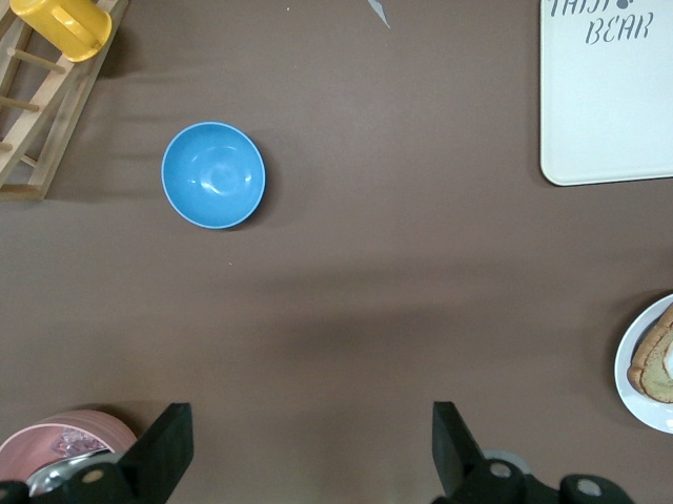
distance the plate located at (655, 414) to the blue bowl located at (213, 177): 0.718 m
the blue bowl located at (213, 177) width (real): 0.131 m
